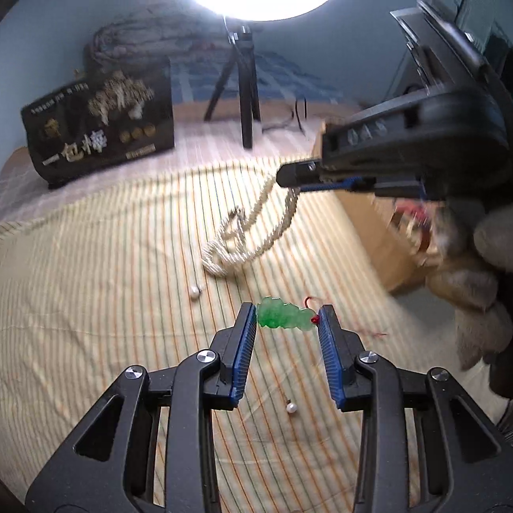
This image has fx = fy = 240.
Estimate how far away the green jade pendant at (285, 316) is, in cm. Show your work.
Actual size ~ 1.3 cm
Opposite edges: (285, 328), (287, 303)
Size in the image = sqrt((287 - 285)**2 + (328 - 303)**2) = 25 px
Distance from the camera = focal length * actual size / size in the image = 240 * 1.3 / 25 = 12.5 cm
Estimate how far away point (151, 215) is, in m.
0.24
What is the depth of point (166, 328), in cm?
18.3
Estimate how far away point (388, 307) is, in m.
0.24
